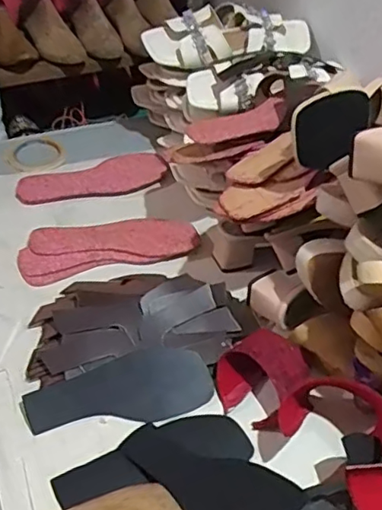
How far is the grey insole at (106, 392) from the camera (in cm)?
66.6
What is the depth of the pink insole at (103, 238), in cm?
85.2
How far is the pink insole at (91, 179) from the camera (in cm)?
94.6
